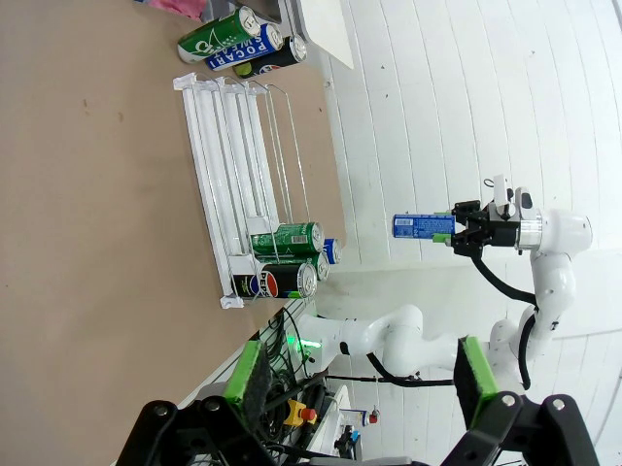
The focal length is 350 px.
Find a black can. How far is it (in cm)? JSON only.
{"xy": [294, 281], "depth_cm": 52.3}
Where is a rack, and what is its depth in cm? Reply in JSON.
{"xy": [221, 106], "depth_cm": 57.3}
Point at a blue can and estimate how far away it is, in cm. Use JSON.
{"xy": [268, 41], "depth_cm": 53.3}
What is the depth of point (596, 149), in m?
1.42
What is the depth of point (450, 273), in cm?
187.6
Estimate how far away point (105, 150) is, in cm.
37.1
